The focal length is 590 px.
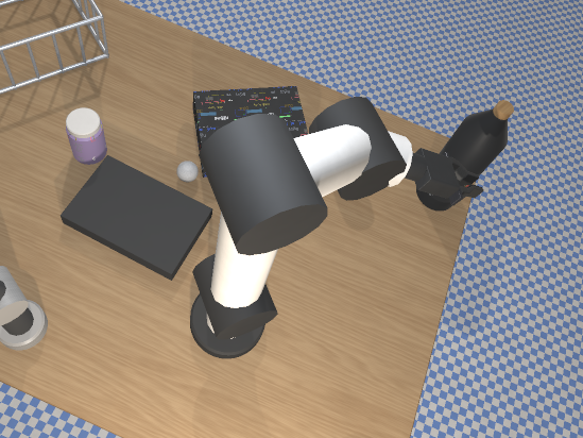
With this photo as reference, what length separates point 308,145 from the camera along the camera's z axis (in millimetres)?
657

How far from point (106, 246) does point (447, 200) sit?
0.680m

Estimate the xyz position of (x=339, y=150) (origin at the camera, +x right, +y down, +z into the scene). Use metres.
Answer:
(0.057, -0.082, 0.702)

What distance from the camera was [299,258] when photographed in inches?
45.30

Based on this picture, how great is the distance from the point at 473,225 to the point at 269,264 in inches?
69.88

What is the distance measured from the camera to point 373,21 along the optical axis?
108.36 inches

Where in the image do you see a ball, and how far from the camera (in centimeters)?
[187,171], 114.5 centimeters

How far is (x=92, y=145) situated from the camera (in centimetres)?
109.9

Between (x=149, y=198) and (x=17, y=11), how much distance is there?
582mm

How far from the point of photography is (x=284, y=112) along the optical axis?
4.008ft

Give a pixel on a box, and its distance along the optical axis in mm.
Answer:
(137, 217), 1091 mm

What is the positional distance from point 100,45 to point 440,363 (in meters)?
1.524

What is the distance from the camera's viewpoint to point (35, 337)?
3.196 feet

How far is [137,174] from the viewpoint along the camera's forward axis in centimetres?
112.8

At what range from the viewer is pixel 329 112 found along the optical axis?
2.658ft

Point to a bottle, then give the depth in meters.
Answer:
[474,146], 1.044 meters

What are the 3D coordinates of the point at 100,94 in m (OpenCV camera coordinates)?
(-0.409, -0.267, 1.235)
